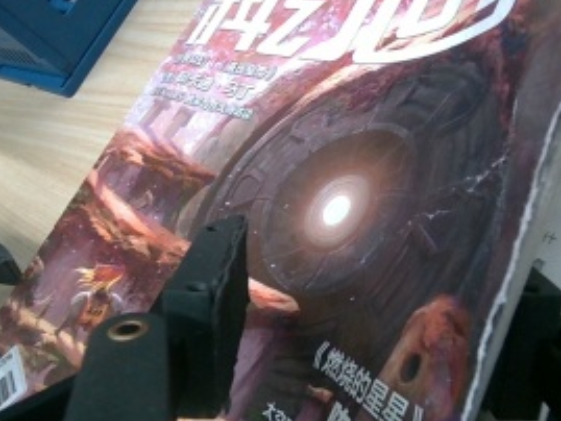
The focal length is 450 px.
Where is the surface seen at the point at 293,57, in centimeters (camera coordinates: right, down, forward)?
(0.5, -5.6, 16.5)

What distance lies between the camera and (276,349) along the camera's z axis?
9.6cm

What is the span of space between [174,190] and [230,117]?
0.033m

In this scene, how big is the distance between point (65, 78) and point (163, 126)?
96 millimetres

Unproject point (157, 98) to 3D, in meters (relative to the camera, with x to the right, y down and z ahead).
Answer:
(-0.052, -0.047, 0.196)

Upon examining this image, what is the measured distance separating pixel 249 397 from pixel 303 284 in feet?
0.092

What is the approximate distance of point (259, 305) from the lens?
4.29 inches

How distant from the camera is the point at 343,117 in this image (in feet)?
0.421

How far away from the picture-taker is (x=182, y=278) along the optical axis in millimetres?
78

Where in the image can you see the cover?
(359, 180)

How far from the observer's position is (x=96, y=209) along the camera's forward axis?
0.589 ft

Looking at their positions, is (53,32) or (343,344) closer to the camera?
(343,344)

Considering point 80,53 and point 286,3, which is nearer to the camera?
point 286,3

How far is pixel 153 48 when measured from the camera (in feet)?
0.743

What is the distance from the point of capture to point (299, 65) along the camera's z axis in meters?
0.162

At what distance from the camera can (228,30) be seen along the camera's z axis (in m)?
0.195

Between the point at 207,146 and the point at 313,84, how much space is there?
0.044m

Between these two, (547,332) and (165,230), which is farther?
(165,230)
